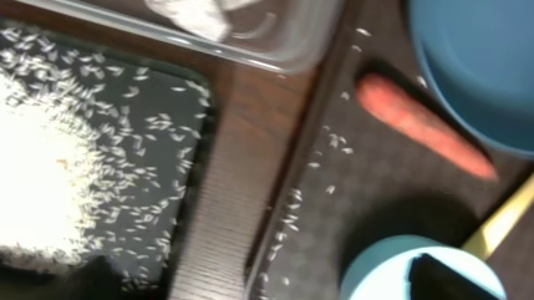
what is distance between the yellow spoon @ [483, 243] and the carrot @ [384, 98]
Answer in centimeters.
14.9
Give your best guess for how wide the carrot @ [384, 98] is. Answer in centimeters.
2.2
what depth is the carrot @ [384, 98] at
Answer in centimeters.
27.1
